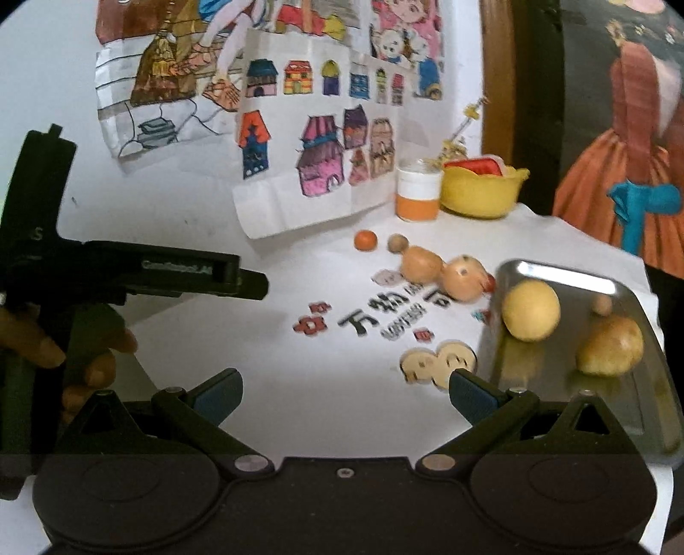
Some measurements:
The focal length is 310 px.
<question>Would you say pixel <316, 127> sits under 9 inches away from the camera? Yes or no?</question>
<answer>no</answer>
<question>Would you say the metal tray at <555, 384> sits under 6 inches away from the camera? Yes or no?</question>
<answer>no</answer>
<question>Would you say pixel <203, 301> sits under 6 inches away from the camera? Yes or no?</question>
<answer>no</answer>
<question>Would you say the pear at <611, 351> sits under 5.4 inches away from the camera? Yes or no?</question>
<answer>no</answer>
